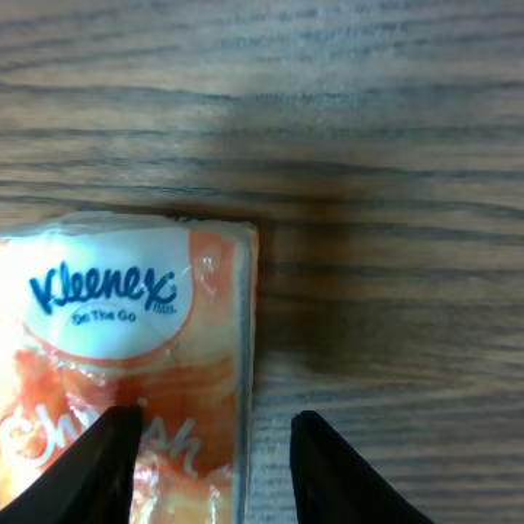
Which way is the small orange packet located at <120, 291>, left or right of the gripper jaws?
left
